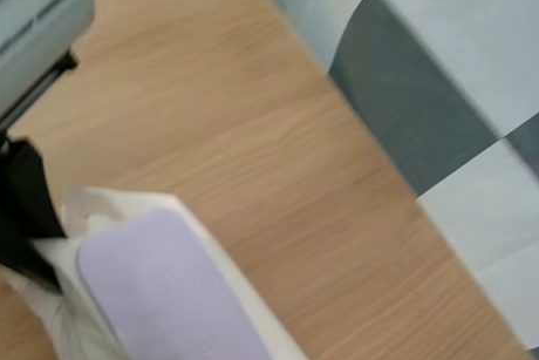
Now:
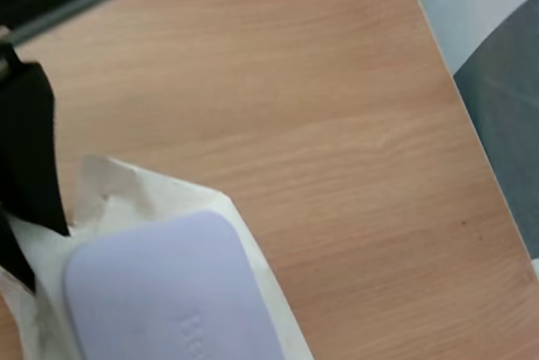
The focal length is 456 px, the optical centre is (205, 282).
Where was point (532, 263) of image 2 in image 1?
[417, 200]
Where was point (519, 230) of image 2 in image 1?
[402, 177]
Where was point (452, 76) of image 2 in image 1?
[327, 69]
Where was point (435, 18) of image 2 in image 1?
[299, 28]
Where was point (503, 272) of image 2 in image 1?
[396, 212]
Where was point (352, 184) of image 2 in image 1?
[263, 173]
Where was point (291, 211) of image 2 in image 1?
[220, 204]
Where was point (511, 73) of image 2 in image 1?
[363, 60]
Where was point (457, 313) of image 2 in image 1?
[367, 252]
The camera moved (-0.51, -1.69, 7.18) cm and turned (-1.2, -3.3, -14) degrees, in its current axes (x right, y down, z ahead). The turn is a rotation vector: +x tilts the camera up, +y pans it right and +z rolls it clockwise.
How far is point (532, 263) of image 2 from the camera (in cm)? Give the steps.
In image 1: (417, 200)
Lens distortion: small
Corrected for the turn = (417, 200) rotated by (1.2, 3.3, 14) degrees = (466, 246)
Shift in x = 466 - 532 = -66 px
Pixels from centre = 466 - 205 = 261 px
Depth = (focal length * move right - pixels from centre * move ahead) / shift = (456 * (-0.51) - 261 * 7.18) / (-66) = (-232.56 - 1873.98) / (-66) = -2106.54 / (-66) = 31.9 cm
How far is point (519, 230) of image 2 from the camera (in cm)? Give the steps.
In image 1: (402, 177)
Lens distortion: small
Corrected for the turn = (402, 177) rotated by (1.2, 3.3, 14) degrees = (456, 220)
Shift in x = 456 - 519 = -63 px
Pixels from centre = 456 - 205 = 251 px
Depth = (focal length * move right - pixels from centre * move ahead) / shift = (456 * (-0.51) - 251 * 7.18) / (-63) = (-232.56 - 1802.18) / (-63) = -2034.74 / (-63) = 32.3 cm
